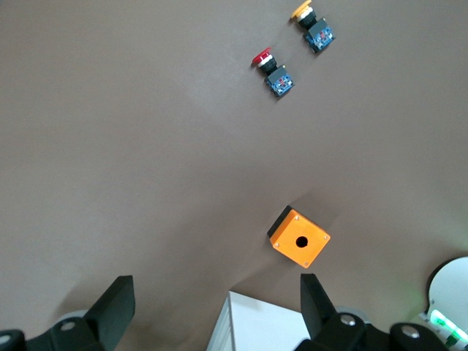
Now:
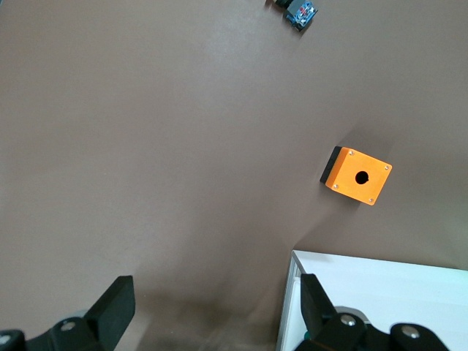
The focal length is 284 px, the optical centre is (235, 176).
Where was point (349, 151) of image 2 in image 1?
[296, 215]
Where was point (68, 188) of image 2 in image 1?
[25, 189]
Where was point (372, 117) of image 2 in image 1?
[325, 186]
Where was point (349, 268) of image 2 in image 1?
[275, 320]
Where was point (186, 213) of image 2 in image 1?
[136, 236]
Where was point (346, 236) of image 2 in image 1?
[280, 287]
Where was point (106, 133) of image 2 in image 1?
[75, 146]
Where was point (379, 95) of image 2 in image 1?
[335, 169]
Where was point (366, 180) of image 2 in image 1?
[305, 245]
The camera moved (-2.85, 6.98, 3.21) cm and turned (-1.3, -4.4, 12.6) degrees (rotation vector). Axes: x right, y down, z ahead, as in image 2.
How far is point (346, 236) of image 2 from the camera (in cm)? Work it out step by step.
Match in image 1: (280, 287)
Lens distortion: small
With the camera's turn undone = (280, 287) rotated by (1.3, 4.4, -12.6) degrees = (325, 267)
Disparity in y = 267 - 236 = 31 px
Pixels from centre = 267 - 176 = 91 px
Depth = (focal length × move down - pixels from centre × move ahead) / disparity = (284 × 6.98 - 91 × 3.21) / 31 = (1982.32 - 292.11) / 31 = 1690.21 / 31 = 54.5 cm
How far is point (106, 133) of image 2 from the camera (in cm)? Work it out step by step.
Match in image 1: (75, 146)
Lens distortion: small
With the camera's turn undone = (75, 146) rotated by (1.3, 4.4, -12.6) degrees = (99, 173)
Disparity in y = 173 - 133 = 40 px
Pixels from centre = 173 - 176 = -3 px
Depth = (focal length × move down - pixels from centre × move ahead) / disparity = (284 × 6.98 - (-3) × 3.21) / 40 = (1982.32 - (-9.63)) / 40 = 1991.95 / 40 = 49.8 cm
